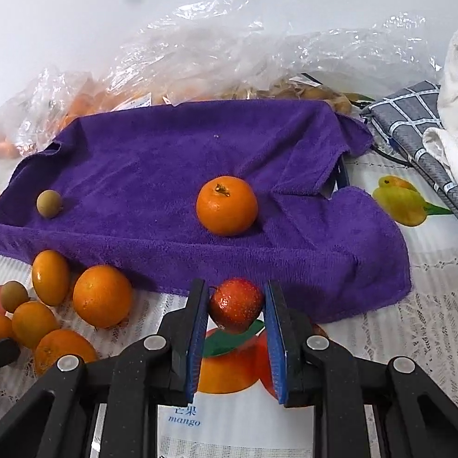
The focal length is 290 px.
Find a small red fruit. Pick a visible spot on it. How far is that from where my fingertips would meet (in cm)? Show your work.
Where the fingertips would meet: pixel (238, 295), depth ≈ 12.9 cm
Small red fruit: pixel (236, 303), depth ≈ 10.3 cm
Ahead = object depth − fingertip depth = 10.3 − 12.9 = -2.6 cm
Right of the fingertips ≈ -0.1 cm
Down from the fingertips ≈ -0.4 cm
Distance = √(ahead² + right² + down²) = √((-2.6)² + (-0.1)² + (-0.4)²) = 2.6 cm
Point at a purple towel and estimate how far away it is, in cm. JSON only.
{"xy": [128, 173], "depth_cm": 27.4}
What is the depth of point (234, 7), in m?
0.274
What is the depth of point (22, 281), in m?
0.193
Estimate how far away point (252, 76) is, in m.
0.298
